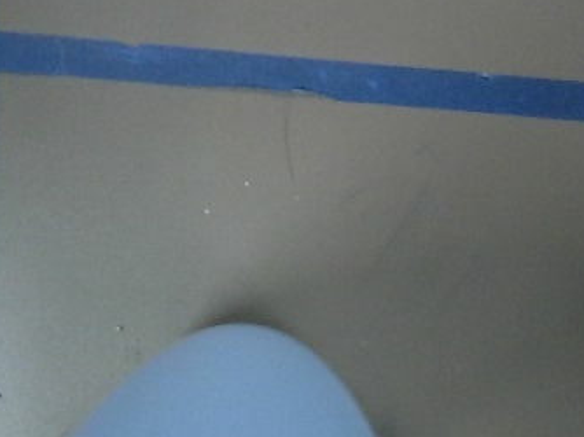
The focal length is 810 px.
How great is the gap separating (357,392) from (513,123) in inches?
3.22

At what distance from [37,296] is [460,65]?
0.125m

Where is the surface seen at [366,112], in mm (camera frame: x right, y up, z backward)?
(19, 27, -209)

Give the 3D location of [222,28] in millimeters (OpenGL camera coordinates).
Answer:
(-17, 47, -210)

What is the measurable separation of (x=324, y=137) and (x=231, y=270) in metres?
0.042

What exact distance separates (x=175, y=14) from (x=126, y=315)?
7.8cm

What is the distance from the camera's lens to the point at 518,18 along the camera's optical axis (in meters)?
0.205

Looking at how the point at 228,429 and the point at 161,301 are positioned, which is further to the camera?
the point at 161,301

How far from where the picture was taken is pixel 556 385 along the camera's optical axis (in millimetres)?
212

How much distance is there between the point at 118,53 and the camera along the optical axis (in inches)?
8.35

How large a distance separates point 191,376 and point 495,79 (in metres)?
0.105

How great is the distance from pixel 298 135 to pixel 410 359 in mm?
66

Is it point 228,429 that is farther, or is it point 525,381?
point 525,381

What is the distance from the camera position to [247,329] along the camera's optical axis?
0.702 ft

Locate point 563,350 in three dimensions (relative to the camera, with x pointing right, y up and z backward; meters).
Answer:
(0.073, -0.035, -0.211)

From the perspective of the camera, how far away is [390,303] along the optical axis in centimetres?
21.3

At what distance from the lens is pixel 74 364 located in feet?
0.723

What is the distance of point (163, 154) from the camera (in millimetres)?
214

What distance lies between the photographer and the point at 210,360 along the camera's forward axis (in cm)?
19.1

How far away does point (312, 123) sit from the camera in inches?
8.28

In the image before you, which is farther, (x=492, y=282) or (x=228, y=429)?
(x=492, y=282)
